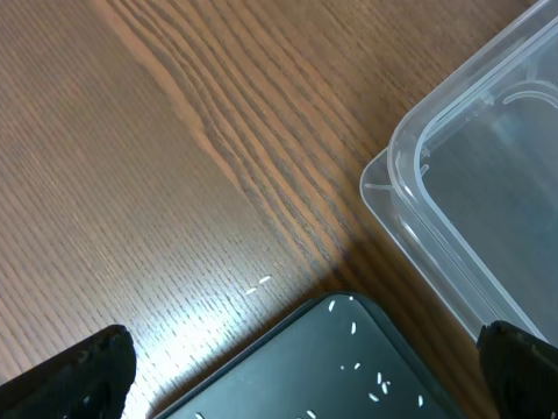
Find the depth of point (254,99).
That's 23.4 cm.

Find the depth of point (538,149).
That's 20.7 cm.

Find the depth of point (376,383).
That's 21.1 cm.

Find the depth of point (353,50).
That's 22.6 cm.

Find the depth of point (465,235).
That's 21.1 cm.

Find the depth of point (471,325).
That's 20.7 cm.

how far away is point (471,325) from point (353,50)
My estimate is 17.5 cm.

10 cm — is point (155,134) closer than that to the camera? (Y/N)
N.

